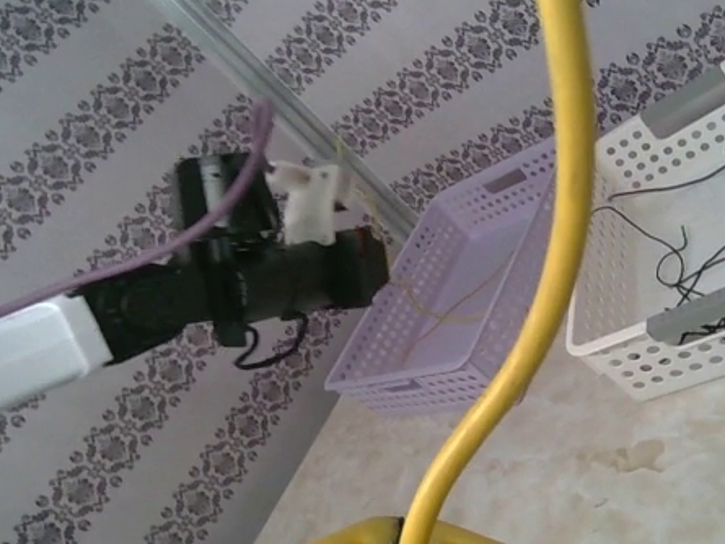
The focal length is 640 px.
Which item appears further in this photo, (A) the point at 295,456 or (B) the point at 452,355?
(A) the point at 295,456

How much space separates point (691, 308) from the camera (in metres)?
0.389

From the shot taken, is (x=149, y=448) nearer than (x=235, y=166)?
No

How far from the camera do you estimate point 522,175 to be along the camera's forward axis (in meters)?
0.798

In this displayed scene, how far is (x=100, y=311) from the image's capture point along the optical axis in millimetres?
432

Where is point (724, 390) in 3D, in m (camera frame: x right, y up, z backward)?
(0.254, -0.083, -0.428)

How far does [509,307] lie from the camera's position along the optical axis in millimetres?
584

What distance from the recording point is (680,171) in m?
0.625

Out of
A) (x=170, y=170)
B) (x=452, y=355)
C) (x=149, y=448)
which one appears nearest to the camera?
(x=452, y=355)

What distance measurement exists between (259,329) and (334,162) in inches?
11.53

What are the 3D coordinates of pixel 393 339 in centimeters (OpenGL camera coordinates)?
(4.0, -8.7, -82.0)

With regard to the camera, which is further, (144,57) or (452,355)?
(144,57)

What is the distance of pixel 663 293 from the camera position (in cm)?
53.6

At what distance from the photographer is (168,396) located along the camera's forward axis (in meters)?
0.849

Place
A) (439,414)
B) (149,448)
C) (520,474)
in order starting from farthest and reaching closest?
1. (149,448)
2. (439,414)
3. (520,474)

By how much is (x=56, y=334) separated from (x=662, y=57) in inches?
24.74

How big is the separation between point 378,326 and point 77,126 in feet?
1.530

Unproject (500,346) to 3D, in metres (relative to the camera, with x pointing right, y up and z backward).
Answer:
(0.127, -0.068, -0.578)

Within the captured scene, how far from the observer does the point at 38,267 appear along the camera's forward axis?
0.799 metres

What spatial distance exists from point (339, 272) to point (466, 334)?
0.258m

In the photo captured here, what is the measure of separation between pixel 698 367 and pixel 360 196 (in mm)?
692

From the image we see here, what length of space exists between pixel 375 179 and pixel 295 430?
420 millimetres

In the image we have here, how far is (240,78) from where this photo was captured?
986mm
